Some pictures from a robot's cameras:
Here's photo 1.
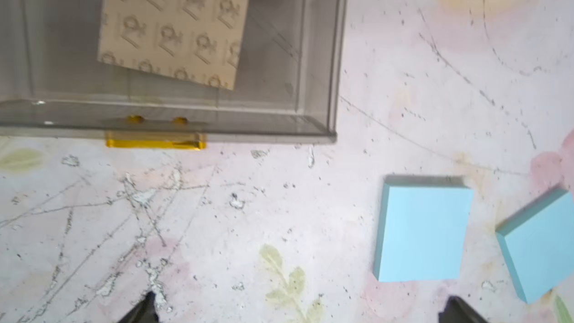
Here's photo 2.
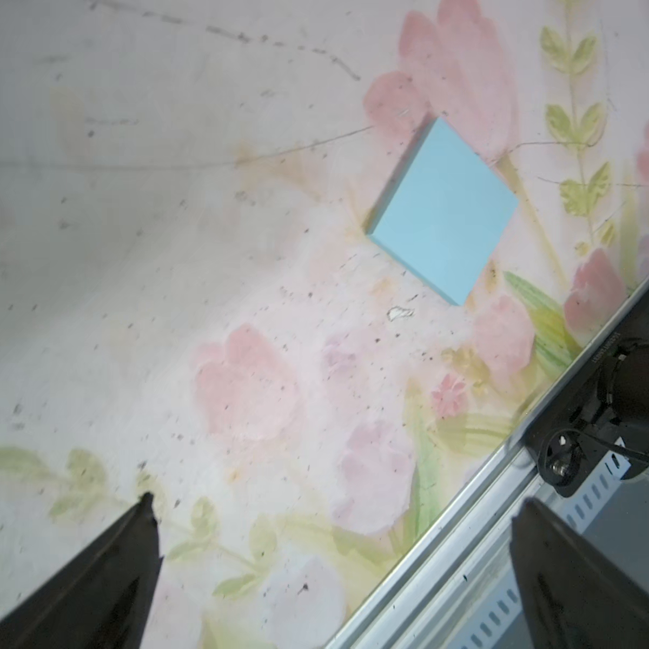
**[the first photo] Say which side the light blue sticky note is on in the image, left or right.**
right

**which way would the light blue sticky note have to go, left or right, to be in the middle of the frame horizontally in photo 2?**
left

